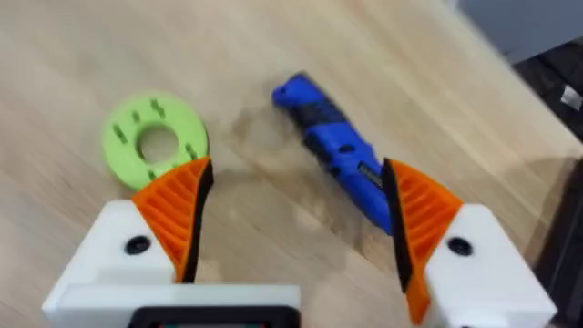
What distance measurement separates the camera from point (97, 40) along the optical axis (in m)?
0.32

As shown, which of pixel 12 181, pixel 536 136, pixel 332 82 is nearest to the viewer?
pixel 12 181

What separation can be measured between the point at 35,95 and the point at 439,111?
0.43m

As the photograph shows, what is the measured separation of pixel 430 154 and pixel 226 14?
0.28 meters

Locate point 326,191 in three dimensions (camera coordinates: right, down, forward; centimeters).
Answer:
(3.4, 3.6, 36.7)

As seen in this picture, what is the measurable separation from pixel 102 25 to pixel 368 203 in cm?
31.0

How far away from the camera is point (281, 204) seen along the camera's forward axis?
35.2 centimetres

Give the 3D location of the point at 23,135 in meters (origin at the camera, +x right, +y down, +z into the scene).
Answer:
(-0.242, -0.021, 0.296)

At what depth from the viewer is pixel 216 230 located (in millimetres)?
333

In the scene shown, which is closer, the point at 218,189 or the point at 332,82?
the point at 218,189

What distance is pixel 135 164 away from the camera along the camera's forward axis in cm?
30.0

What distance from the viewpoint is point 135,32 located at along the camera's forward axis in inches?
12.83

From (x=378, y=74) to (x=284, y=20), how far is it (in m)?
0.13

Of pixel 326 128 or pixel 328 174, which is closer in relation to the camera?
pixel 326 128

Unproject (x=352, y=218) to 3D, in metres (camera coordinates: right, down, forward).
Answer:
(0.063, 0.066, 0.372)

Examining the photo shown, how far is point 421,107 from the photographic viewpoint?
40.9 cm

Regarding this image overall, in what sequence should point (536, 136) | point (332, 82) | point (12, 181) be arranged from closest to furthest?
point (12, 181), point (332, 82), point (536, 136)

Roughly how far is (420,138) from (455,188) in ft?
0.25

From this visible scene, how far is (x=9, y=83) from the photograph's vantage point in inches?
11.62

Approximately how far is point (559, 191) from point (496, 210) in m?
0.11

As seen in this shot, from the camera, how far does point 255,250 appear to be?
34.1 cm

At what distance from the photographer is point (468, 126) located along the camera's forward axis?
1.395ft
